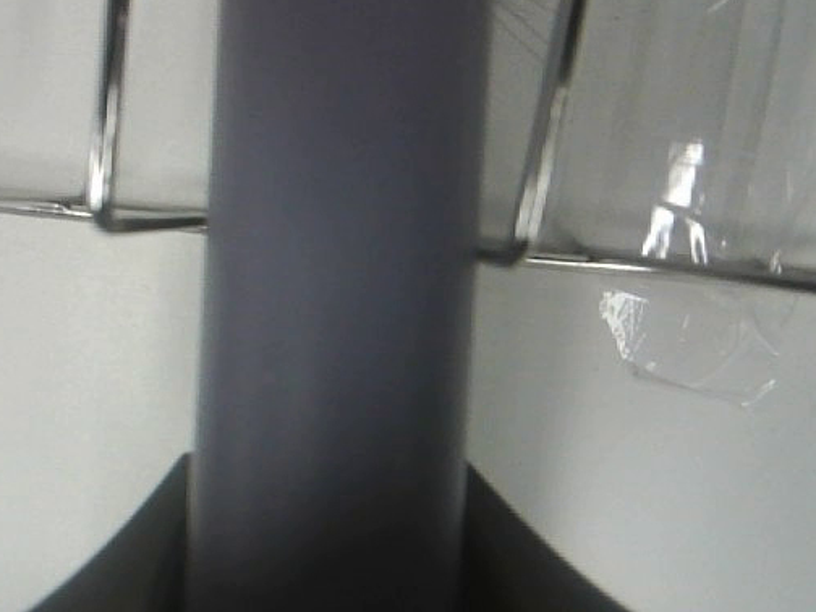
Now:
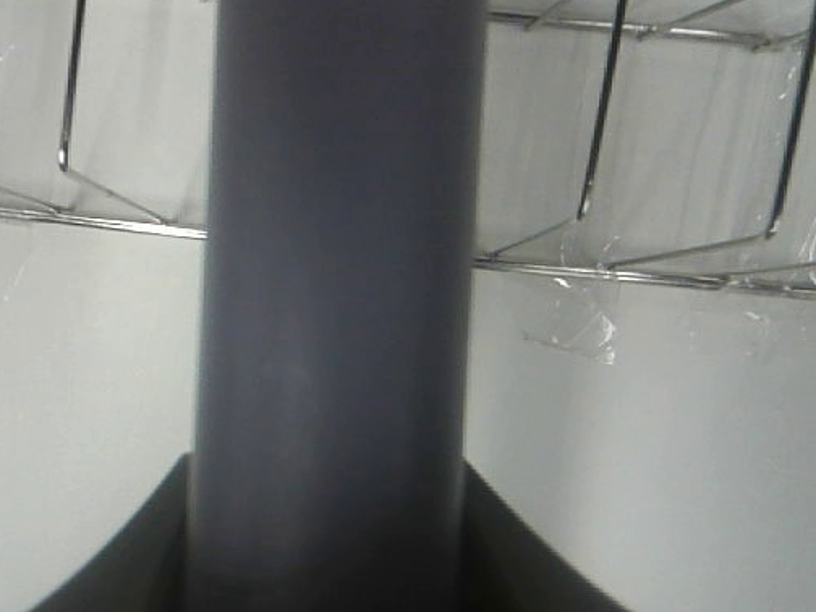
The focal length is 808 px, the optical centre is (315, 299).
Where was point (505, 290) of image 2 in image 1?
[607, 302]
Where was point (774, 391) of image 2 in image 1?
out of view
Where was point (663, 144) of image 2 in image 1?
out of view
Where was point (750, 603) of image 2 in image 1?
out of view
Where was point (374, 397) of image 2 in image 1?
moved
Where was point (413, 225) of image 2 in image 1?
moved
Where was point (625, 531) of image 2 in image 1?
out of view
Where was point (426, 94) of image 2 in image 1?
moved
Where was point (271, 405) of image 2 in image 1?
moved
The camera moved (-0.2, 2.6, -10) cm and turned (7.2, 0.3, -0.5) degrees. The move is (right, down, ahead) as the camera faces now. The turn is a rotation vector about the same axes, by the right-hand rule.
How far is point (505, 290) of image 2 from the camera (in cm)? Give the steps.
In image 1: (607, 302)
Lens distortion: small
Corrected for the turn = (607, 302) rotated by (-7.2, -0.3, 0.5) degrees = (604, 407)
Shift in y = 407 - 290 = 117 px
Pixels from centre = 407 - 299 = 108 px
Depth = (focal length * move down - pixels from centre * move ahead) / shift = (808 * 2.6 - 108 * (-10)) / 117 = (2100.8 - (-1080)) / 117 = 3180.8 / 117 = 27.2 cm
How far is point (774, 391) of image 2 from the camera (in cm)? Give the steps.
In image 1: out of view, so can't triangulate
Estimated depth ≈ 27.4 cm
